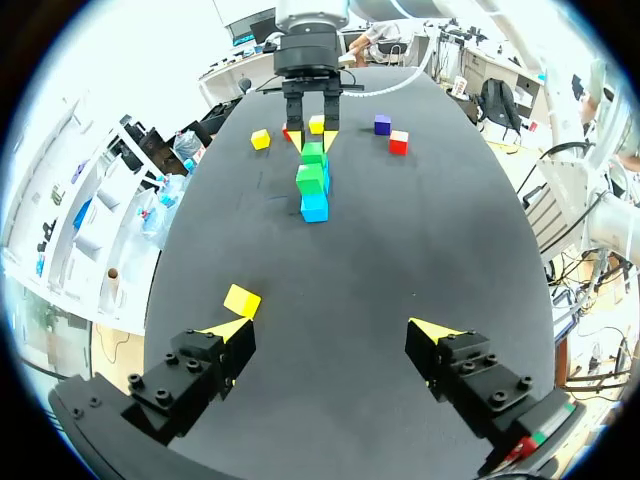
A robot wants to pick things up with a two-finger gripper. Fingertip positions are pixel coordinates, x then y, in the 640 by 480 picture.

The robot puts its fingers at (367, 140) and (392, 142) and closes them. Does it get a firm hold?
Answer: No

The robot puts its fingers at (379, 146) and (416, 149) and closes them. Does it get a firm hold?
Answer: Yes

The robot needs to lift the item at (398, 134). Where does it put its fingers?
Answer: [[383, 144], [412, 148]]

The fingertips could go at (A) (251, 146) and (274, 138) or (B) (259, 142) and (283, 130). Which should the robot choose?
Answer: A

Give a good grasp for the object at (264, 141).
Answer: [[251, 146], [274, 139]]

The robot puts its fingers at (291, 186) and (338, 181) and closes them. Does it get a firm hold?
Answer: Yes

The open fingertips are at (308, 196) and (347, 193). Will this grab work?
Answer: No

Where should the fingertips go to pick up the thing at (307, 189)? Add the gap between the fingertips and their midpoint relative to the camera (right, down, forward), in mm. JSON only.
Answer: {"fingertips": [[294, 196], [332, 192]], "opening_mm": 53, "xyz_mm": [-22, -68, 277]}

